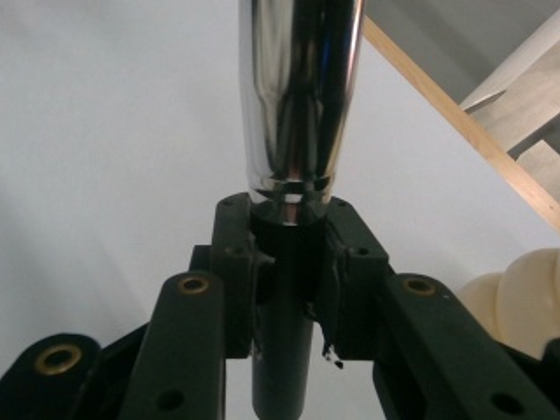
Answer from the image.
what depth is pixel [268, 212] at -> Its depth is about 87 mm.
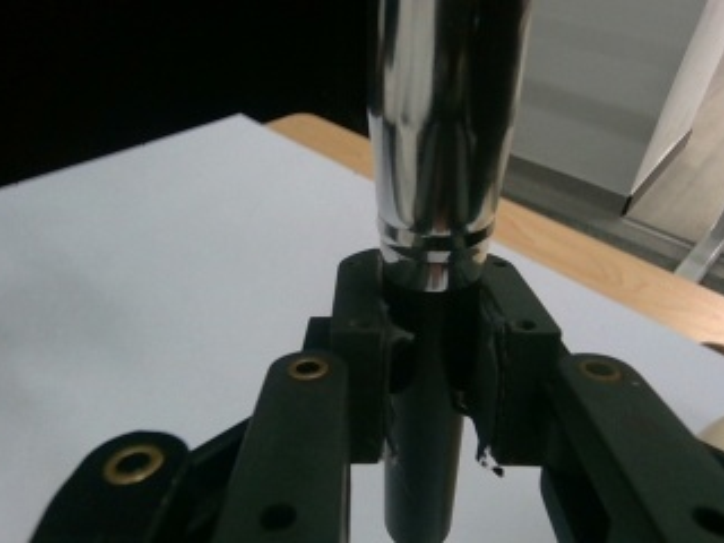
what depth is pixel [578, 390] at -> Its depth is about 67 mm.
